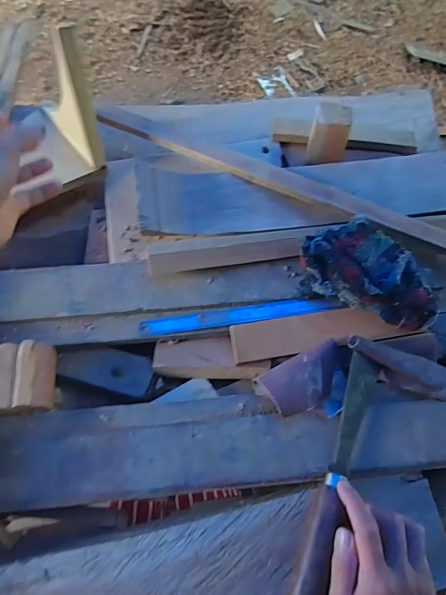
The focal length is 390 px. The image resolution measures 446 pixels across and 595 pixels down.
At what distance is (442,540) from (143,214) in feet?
1.523

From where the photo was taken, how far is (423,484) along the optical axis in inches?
14.84

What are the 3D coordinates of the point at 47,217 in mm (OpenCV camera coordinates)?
(-253, -110, 583)

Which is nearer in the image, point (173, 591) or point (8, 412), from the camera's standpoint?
point (173, 591)

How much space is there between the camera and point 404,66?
1650 mm

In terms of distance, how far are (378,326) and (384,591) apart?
25.3 centimetres

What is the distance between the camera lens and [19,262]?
21.97 inches

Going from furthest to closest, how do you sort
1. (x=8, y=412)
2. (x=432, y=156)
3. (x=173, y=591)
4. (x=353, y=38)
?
(x=353, y=38) → (x=432, y=156) → (x=8, y=412) → (x=173, y=591)

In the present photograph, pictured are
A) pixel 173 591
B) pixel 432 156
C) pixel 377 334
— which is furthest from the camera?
pixel 432 156

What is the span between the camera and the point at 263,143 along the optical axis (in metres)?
0.584

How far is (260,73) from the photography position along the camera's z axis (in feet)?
5.488

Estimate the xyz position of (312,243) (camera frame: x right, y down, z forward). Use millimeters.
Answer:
(98, -55, 427)

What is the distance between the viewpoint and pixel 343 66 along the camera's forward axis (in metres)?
1.676

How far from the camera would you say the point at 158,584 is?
1.090 ft

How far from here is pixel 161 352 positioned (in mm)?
458

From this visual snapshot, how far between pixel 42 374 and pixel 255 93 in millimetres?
1539

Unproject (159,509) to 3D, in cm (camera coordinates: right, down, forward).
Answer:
(-8.7, 29.5, 51.1)

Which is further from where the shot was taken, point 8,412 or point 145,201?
point 145,201

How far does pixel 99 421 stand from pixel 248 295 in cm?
21.6

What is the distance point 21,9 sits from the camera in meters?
1.849

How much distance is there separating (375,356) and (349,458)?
10.9 centimetres

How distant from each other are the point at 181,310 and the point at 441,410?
12.03 inches

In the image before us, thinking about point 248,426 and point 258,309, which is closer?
point 248,426
